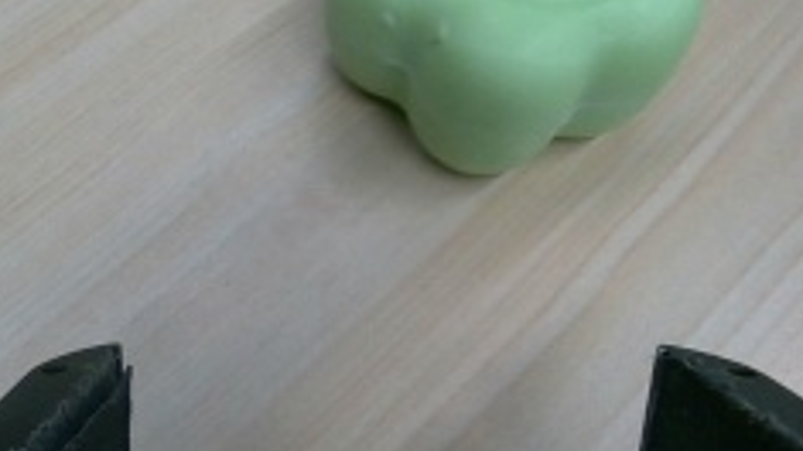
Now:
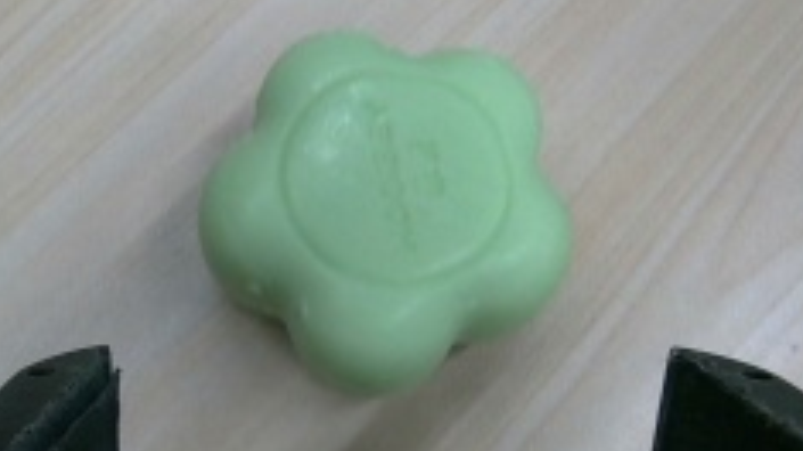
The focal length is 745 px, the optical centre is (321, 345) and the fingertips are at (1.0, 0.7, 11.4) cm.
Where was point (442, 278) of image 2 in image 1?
[583, 6]
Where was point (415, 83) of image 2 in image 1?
out of view
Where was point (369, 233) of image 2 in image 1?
out of view
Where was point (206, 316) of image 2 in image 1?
[316, 101]
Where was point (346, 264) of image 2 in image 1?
out of view
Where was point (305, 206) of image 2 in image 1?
out of view
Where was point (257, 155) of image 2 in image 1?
out of view
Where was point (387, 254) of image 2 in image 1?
out of view
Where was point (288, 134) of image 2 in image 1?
out of view
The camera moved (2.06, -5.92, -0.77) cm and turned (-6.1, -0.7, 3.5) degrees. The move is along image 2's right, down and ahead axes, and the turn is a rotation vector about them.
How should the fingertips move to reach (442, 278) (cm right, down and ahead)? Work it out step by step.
Same point in image 1: (583, 6)
Lens distortion: small
With the camera's turn undone = (583, 6) rotated by (6.1, 0.7, -3.5) degrees = (584, -114)
Shift in y = -114 − 278 = -392 px
Pixels from centre = -114 − 345 = -459 px
Depth = (focal length × move down − pixels from centre × move ahead) / shift = (745 × (-5.92) − (-459) × (-0.77)) / (-392) = (-4410.4 − 353.43) / (-392) = -4763.83 / (-392) = 12.2 cm
Right of the camera = (x − centre x) × depth / focal length = (442 − 321) × 12.2 / 745 = 2.0 cm
Down from the camera = (y − centre y) × depth / focal length = (278 − 345) × 12.2 / 745 = -1.1 cm
From the fingertips = (right, down, depth) − fingertips = (2.0, -1.1, 12.2) − (1.0, 0.7, 11.4) = (1.0, -1.8, 0.8) cm
Between the fingers? maybe
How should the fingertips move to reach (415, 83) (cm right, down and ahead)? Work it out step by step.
Same point in image 1: out of view, so can't triangulate
Depth by eye ≈ 12.6 cm
Right of the camera = (x − centre x) × depth / focal length = (415 − 321) × 12.6 / 745 = 1.6 cm
Down from the camera = (y − centre y) × depth / focal length = (83 − 345) × 12.6 / 745 = -4.4 cm
From the fingertips = (right, down, depth) − fingertips = (1.6, -4.4, 12.6) − (1.0, 0.7, 11.4) = (0.6, -5.1, 1.2) cm
Between the fingers? no
